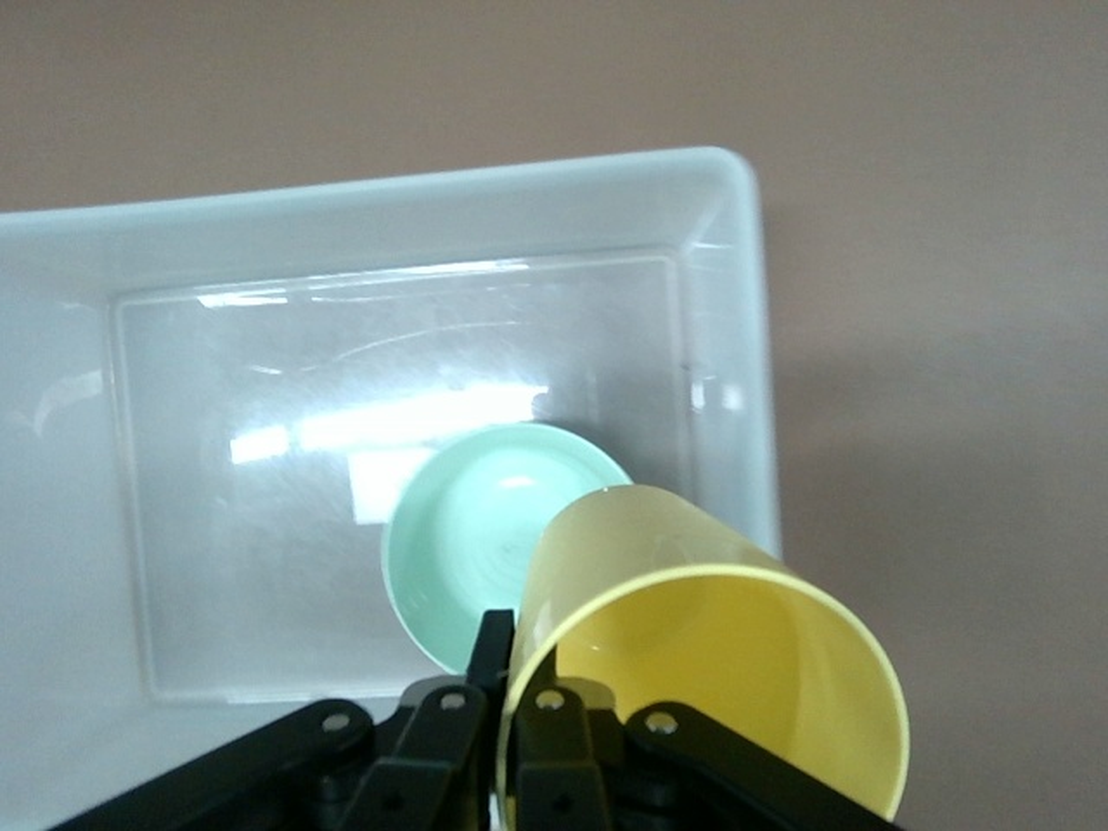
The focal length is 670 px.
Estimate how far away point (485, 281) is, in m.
0.337
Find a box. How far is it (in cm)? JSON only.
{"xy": [416, 199], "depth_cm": 25.6}
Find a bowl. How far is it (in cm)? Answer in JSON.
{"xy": [476, 537], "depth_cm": 34.3}
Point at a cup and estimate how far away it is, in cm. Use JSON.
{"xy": [702, 669], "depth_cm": 18.7}
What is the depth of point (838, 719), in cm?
14.3
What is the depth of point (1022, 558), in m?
0.332
